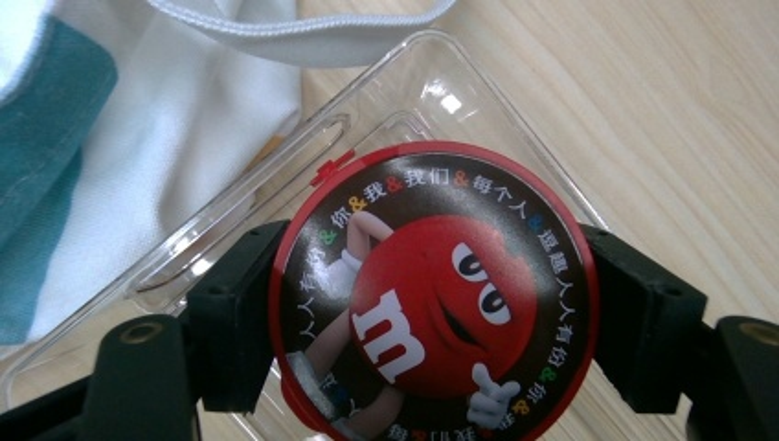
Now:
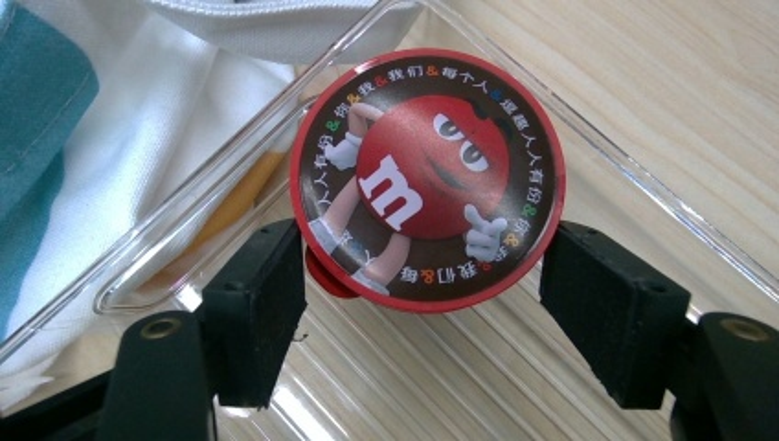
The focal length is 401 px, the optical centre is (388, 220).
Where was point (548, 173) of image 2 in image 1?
moved
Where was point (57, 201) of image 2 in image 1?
[79, 188]
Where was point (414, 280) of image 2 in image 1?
moved
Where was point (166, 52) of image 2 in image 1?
[181, 40]
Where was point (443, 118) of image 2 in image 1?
moved
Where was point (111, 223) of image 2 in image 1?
[133, 217]
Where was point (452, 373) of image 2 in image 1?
hidden
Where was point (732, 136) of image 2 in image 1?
[688, 159]
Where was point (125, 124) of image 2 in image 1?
[142, 114]
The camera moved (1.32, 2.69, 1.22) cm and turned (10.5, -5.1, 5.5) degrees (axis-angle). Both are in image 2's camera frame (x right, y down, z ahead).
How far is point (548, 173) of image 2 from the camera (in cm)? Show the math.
Same point in image 1: it moved, so can't triangulate
Estimated depth ≈ 7.8 cm
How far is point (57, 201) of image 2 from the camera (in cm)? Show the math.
Same point in image 1: (79, 188)
Lens distortion: small
Corrected for the turn = (79, 188) rotated by (-10.5, 5.1, -5.5) degrees = (132, 288)
Parallax in y = 288 − 201 = 87 px
Pixels from centre = 288 − 220 = 68 px
Depth = (focal length × move down − pixels from centre × move ahead) ÷ parallax = (401 × 2.69 − 68 × 1.22) ÷ 87 = (1078.69 − 82.96) ÷ 87 = 995.73 ÷ 87 = 11.4 cm
